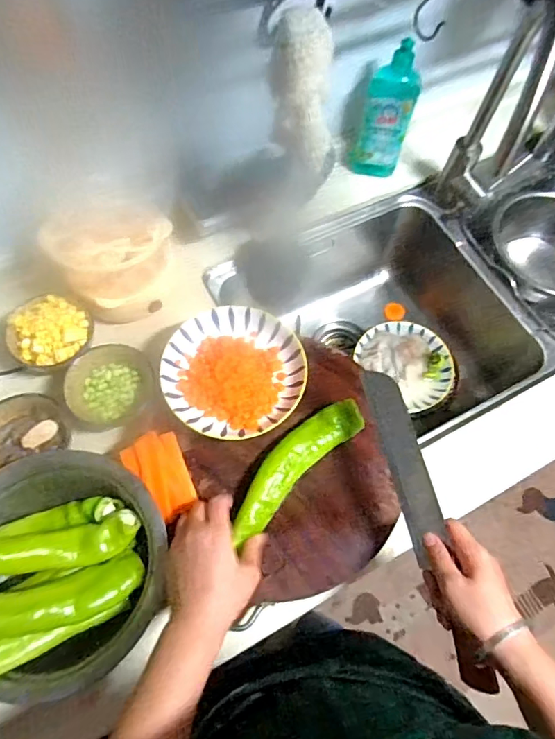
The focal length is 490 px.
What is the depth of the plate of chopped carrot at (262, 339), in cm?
62.6
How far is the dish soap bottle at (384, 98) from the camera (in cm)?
76.6
